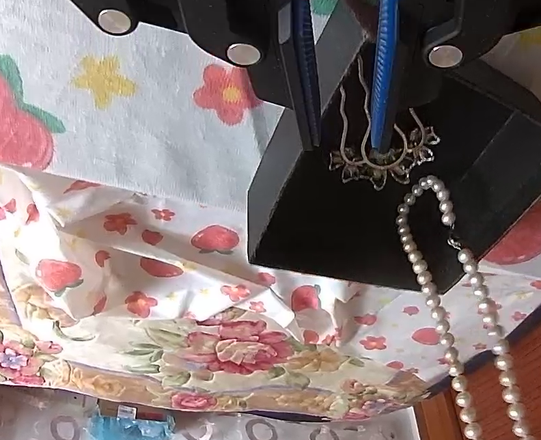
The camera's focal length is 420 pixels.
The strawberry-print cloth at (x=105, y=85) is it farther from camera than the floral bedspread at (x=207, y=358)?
Nope.
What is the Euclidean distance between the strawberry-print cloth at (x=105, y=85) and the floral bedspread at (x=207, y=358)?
Around 92.3 centimetres.
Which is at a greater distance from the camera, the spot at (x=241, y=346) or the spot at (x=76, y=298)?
The spot at (x=241, y=346).
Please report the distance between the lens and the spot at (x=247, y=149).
Around 23.0 centimetres.
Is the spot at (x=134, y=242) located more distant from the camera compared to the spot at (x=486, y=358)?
Nope.
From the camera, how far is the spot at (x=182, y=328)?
Around 90.0 centimetres.
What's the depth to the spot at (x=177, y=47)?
Around 18.5 centimetres.
